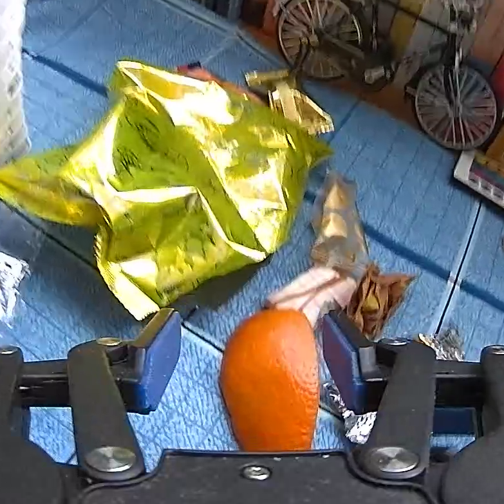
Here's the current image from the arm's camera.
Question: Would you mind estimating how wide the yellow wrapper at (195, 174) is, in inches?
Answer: 3.9

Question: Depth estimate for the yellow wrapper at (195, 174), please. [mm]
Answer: 234

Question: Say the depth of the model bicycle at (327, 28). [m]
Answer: 0.318

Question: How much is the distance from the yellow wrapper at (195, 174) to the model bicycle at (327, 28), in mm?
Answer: 158

